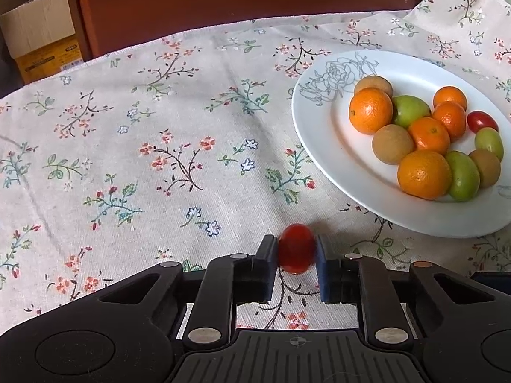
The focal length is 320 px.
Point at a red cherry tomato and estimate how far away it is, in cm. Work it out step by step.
Pixel: (296, 253)
Edges: (296, 224), (296, 274)
Span in pixels = 274 − 224 = 50 px
True span ≈ 2.5 cm
Distance = focal length × true span ÷ span in pixels = 320 × 2.5 ÷ 50 = 16.0 cm
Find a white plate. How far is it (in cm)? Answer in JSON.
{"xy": [324, 127], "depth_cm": 22.1}
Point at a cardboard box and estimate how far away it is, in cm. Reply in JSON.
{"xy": [38, 38], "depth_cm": 29.3}
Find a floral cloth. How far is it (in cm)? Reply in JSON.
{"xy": [127, 149], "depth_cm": 20.3}
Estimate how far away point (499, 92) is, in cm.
30.9
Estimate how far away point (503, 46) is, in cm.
30.8
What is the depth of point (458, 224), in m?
0.177
